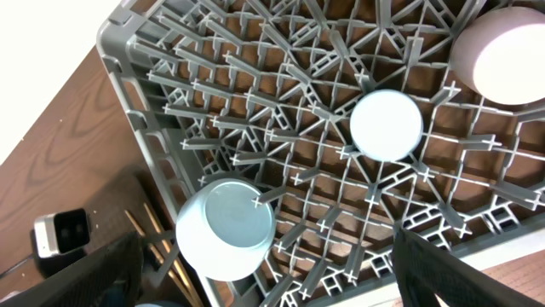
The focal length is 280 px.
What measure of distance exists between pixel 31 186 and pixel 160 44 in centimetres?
49.3

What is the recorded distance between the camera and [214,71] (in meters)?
0.411

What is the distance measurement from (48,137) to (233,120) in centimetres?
50.0

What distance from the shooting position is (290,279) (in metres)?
0.365

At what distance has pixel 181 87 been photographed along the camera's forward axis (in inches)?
16.17

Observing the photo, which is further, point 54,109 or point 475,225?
point 54,109

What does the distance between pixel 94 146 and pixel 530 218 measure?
669mm

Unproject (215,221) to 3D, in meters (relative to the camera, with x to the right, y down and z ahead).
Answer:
(-0.058, 0.074, 0.296)

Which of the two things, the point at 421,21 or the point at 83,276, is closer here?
the point at 83,276

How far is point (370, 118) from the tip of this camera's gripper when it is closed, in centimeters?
18.1

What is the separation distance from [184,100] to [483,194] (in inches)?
16.19

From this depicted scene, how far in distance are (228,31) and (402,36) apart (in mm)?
207

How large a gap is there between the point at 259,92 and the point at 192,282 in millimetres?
315

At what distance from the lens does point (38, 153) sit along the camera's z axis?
619 mm

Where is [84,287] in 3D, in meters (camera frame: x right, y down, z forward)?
(-0.043, 0.032, 0.064)

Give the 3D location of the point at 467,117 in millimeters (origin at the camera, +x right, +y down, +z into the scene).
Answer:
(213, -38, 295)

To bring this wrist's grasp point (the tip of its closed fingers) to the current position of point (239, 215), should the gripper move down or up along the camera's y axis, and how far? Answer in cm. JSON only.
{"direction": "down", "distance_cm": 3.6}

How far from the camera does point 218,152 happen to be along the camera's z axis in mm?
410

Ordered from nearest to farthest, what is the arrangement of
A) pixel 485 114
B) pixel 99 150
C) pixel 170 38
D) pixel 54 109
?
pixel 485 114
pixel 170 38
pixel 99 150
pixel 54 109

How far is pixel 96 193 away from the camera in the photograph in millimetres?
543

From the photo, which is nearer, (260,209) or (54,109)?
(260,209)

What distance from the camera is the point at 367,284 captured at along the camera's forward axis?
335 mm

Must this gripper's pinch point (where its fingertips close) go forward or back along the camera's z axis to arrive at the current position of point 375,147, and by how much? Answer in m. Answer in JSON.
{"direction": "forward", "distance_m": 0.146}

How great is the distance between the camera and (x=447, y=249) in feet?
0.999

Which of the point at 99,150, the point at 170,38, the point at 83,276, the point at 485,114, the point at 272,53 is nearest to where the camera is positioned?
the point at 83,276

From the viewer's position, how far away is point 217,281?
35.8cm

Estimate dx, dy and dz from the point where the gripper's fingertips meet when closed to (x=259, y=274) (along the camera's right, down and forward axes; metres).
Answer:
(-0.015, 0.138, 0.296)
